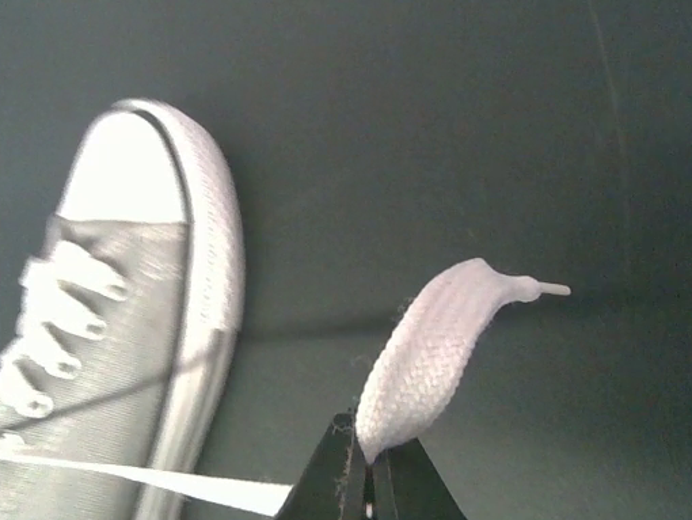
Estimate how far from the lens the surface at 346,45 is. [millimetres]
The camera is 221 mm from the surface at 346,45.

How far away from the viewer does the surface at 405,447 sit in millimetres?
It's about 80 mm away.

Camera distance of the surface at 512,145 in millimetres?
Somewhere near 179 mm.

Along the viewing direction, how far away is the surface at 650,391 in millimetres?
Somewhere near 147 mm.

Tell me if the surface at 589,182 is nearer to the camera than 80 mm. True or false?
false

